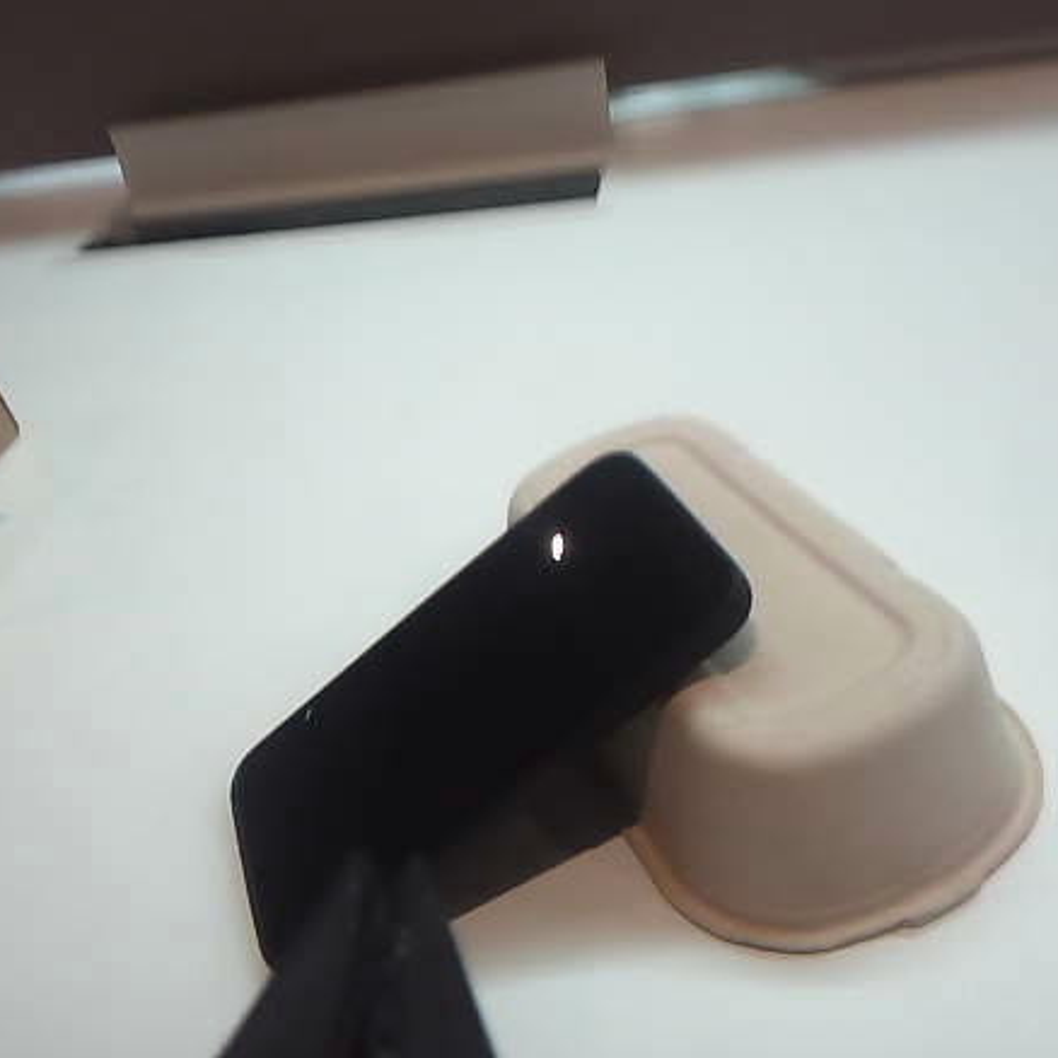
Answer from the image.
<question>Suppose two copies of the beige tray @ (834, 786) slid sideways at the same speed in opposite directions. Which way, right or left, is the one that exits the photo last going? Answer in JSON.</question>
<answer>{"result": "left"}</answer>
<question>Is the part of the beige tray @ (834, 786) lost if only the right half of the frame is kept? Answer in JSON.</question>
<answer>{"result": "no"}</answer>
